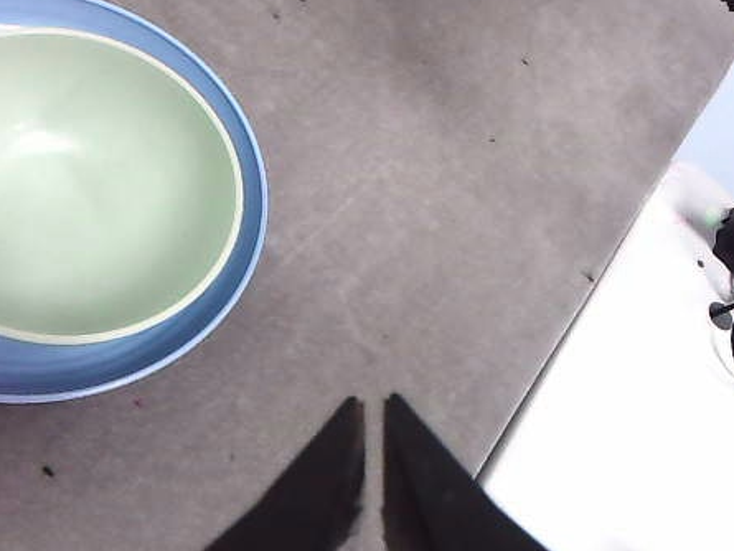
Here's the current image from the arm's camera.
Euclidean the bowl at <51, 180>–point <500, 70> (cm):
30.2
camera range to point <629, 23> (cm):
58.7
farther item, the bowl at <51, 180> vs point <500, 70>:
point <500, 70>
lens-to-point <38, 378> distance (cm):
28.9
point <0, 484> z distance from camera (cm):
30.0
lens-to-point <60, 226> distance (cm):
33.5
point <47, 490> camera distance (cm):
30.6
